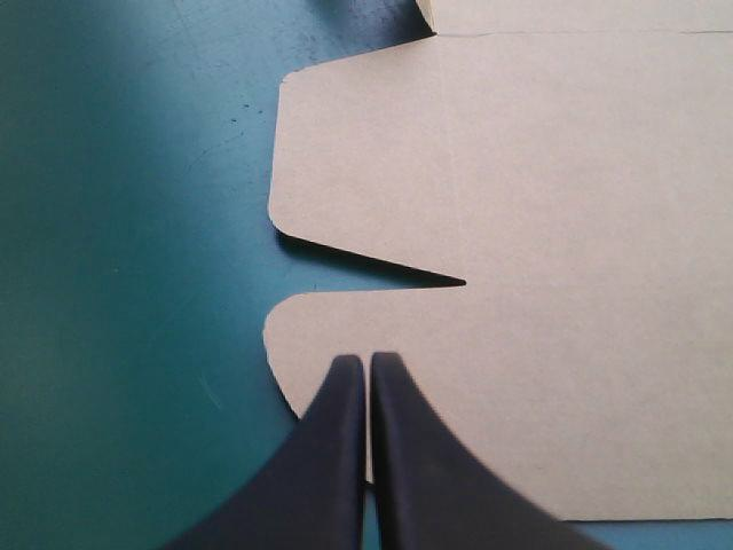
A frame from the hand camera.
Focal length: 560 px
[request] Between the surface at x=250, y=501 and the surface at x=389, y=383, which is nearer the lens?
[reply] surface at x=250, y=501
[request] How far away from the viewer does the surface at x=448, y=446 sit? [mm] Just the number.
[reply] 81
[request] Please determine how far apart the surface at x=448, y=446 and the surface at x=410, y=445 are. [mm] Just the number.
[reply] 5
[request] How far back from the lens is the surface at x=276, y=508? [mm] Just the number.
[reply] 66
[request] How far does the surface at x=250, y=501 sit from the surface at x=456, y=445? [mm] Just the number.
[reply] 30
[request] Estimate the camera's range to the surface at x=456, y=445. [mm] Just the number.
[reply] 82
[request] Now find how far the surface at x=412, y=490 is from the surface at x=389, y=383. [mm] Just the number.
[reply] 31
